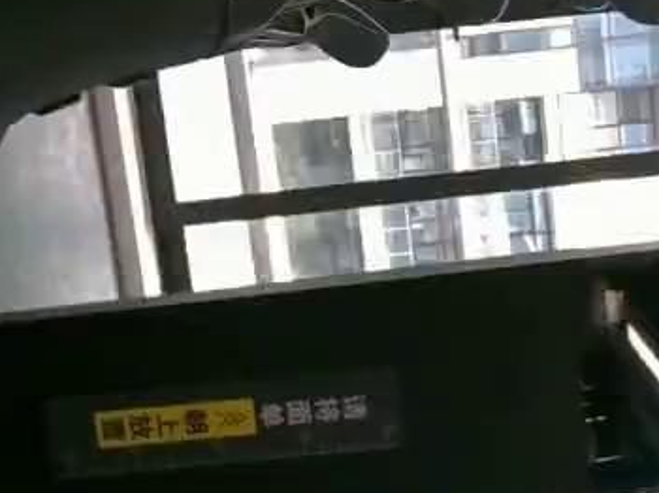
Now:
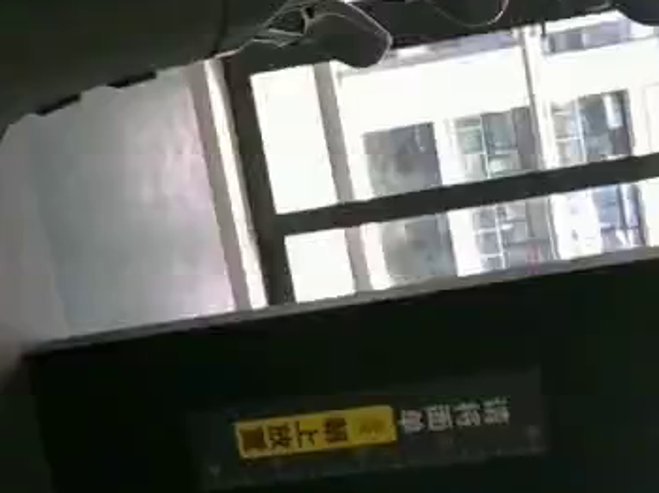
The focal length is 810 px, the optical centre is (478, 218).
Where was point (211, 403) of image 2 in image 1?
[76, 391]
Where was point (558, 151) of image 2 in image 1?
[471, 153]
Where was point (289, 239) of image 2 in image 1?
[188, 229]
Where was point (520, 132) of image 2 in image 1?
[435, 132]
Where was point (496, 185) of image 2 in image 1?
[407, 183]
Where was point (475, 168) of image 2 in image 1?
[388, 165]
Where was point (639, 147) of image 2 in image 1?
[551, 154]
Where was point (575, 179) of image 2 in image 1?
[487, 182]
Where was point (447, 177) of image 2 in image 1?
[358, 173]
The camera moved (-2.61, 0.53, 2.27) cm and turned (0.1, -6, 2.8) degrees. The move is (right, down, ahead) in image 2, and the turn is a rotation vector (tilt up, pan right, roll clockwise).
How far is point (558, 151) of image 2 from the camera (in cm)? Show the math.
In image 1: (471, 153)
Lens distortion: small
Corrected for the turn = (471, 153) rotated by (-0.1, 6, -2.8) degrees = (553, 152)
Parallax in x = 553 − 558 = -5 px, too small to triangulate
Depth by eye ≈ 247.4 cm
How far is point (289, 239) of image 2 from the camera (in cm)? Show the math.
In image 1: (188, 229)
Lens distortion: small
Corrected for the turn = (188, 229) rotated by (-0.1, 6, -2.8) degrees = (281, 242)
Parallax in x = 281 − 289 = -8 px, too small to triangulate
Depth by eye ≈ 260.4 cm
